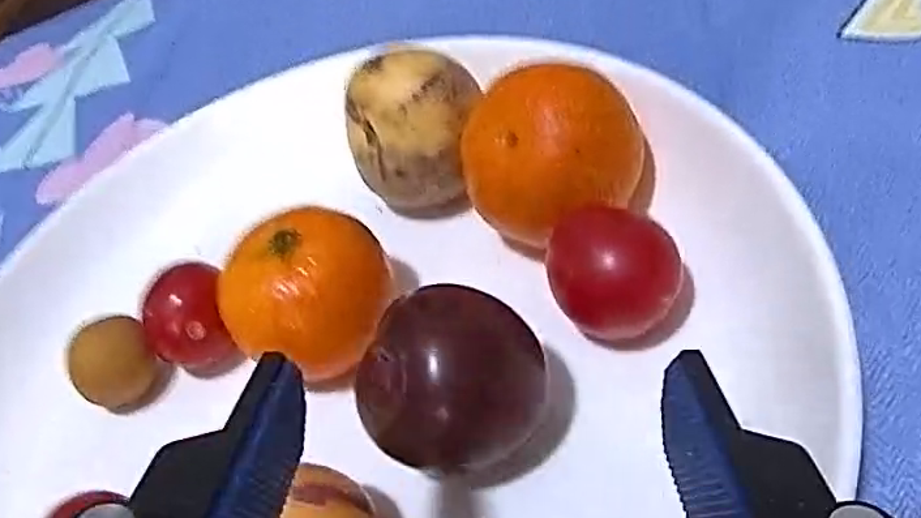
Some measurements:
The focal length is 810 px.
- Tell me the move, in the camera's own directions (left/right, up/down, forward/back), that brings the white plate at (x=769, y=189) to where the dark purple plum at (x=452, y=380) is.
- left: 2.7 inches, then down: 1.4 inches, then back: 1.0 inches
- Is the dark purple plum thinner than 2.1 inches in width?
- yes
